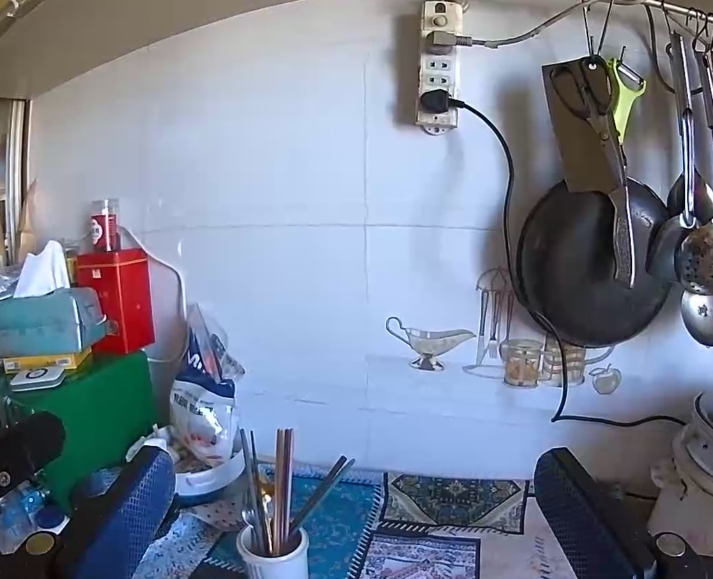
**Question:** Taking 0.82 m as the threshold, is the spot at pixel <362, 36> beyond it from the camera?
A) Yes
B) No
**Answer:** B

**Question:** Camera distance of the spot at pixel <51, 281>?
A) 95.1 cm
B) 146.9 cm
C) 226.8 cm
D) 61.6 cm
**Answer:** D

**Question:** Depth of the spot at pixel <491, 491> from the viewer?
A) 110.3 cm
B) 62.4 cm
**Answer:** B

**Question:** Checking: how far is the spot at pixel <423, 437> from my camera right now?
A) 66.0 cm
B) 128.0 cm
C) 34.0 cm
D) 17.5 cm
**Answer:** A

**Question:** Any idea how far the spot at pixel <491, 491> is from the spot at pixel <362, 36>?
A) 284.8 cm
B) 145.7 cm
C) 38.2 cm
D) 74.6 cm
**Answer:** D

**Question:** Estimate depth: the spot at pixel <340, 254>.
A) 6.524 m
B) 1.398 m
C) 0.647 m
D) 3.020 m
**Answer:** C

